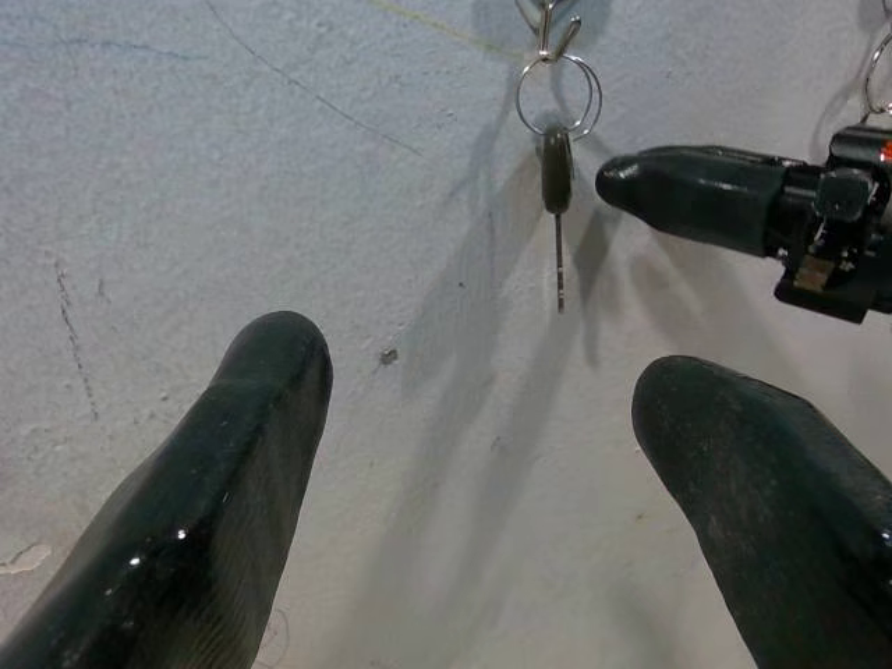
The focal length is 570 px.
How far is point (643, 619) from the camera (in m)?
0.414
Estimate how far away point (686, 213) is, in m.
0.208
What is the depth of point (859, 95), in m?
0.293
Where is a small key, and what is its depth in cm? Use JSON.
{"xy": [555, 142], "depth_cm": 22.3}
